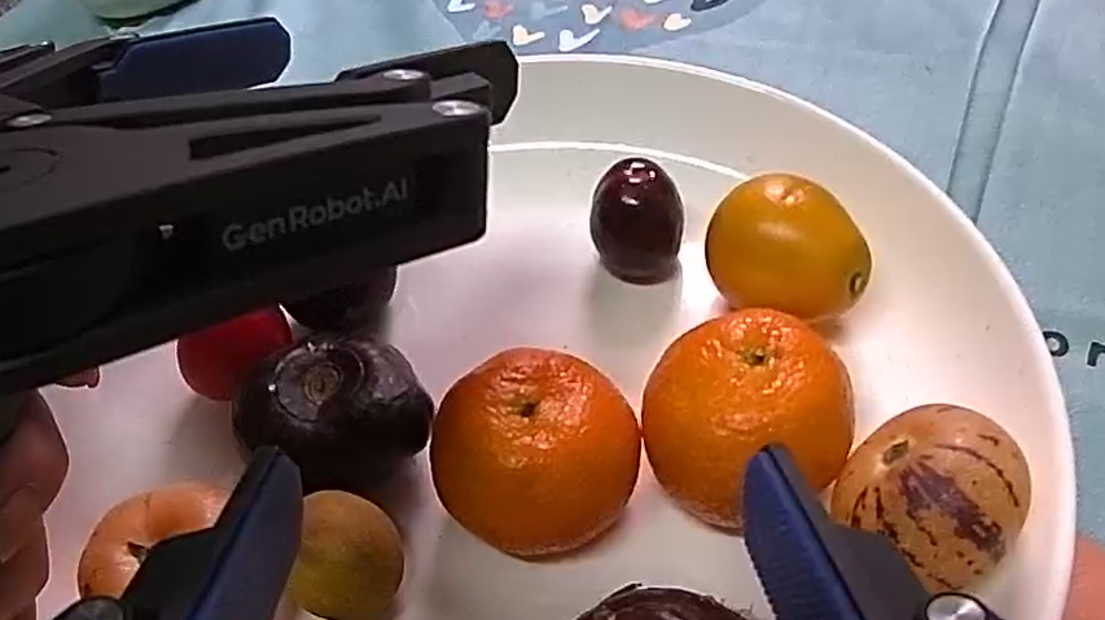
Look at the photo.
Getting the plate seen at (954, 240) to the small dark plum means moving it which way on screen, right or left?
left

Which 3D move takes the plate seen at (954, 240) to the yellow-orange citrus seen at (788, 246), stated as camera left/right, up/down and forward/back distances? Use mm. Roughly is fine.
47 left, 2 down, 1 back

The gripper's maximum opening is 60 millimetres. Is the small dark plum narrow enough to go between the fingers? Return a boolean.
true

